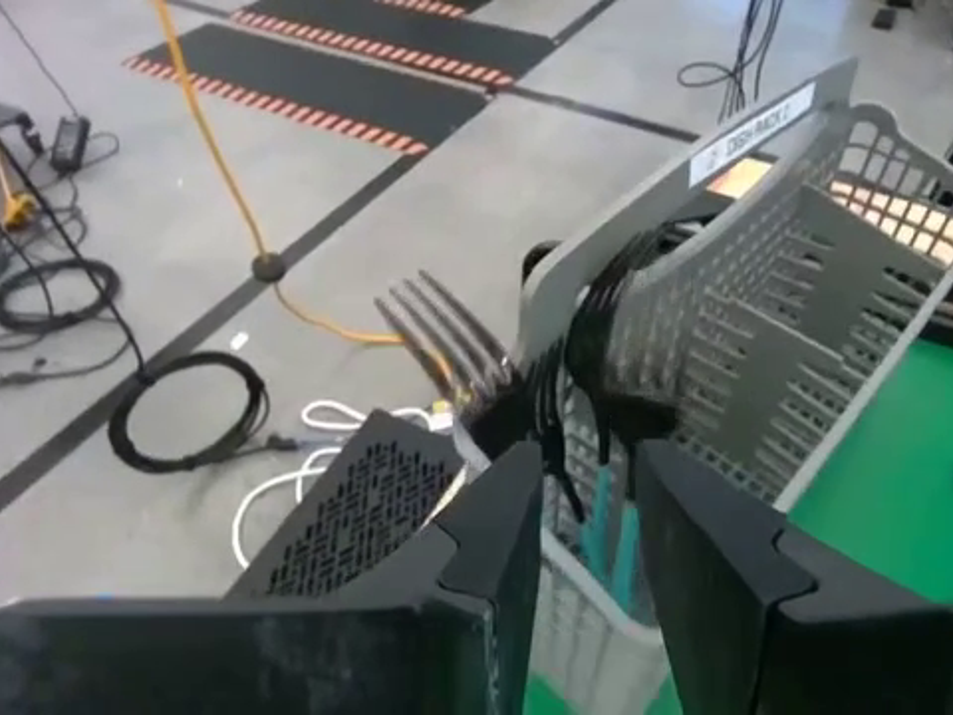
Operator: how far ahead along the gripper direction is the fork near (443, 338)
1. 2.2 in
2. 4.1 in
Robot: 2
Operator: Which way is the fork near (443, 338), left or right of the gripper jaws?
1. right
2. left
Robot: 2
